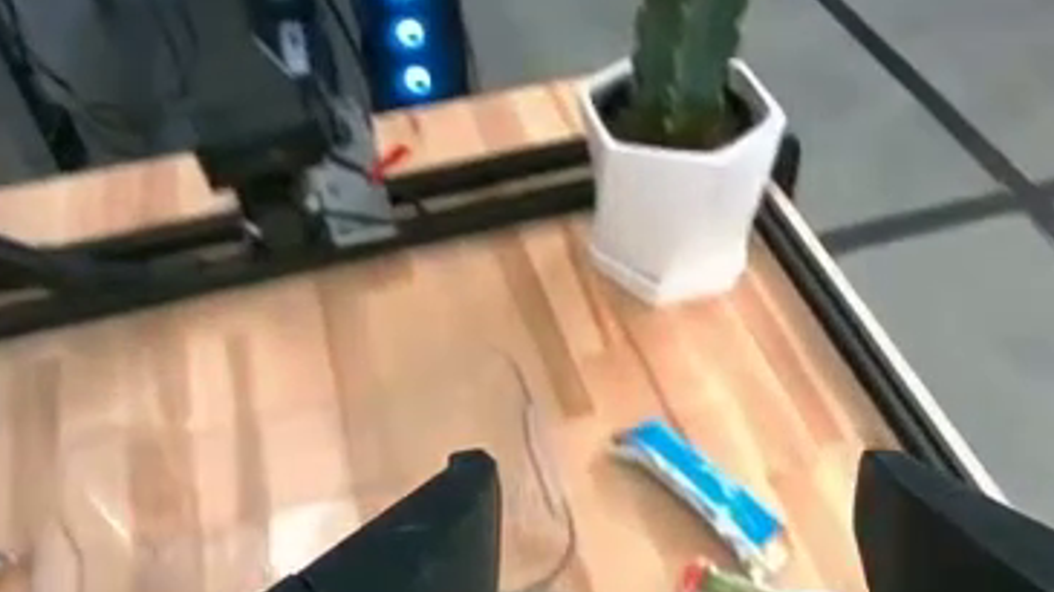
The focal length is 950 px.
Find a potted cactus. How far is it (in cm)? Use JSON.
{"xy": [682, 116], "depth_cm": 62.9}
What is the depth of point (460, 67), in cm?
213.0
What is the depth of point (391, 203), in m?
0.76
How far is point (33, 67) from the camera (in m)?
1.63
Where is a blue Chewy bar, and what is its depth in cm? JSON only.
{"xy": [651, 446], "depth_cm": 60.1}
